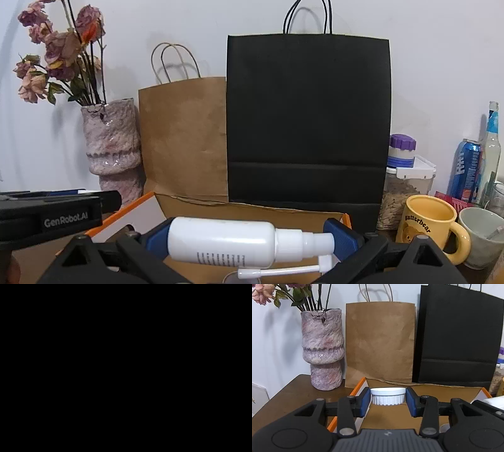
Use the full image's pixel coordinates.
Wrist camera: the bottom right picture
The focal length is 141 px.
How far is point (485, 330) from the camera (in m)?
0.322
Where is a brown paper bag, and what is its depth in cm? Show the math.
Location: (380, 342)
Endpoints: (345, 331), (414, 331)
Span in the image = 414 - 345 = 69 px
True span ≈ 20.4 cm
Distance from the camera = focal length · true span / span in the image = 141 · 20.4 / 69 = 41.7 cm
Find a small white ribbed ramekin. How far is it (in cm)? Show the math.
Location: (388, 396)
Endpoints: (372, 397), (405, 395)
Span in the image = √((405 - 372)² + (397 - 395)²) = 33 px
True span ≈ 3.2 cm
Distance from the camera = focal length · true span / span in the image = 141 · 3.2 / 33 = 13.7 cm
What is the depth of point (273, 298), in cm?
25.7
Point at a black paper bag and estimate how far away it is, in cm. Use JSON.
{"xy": [458, 335], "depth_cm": 33.4}
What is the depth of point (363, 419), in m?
0.303
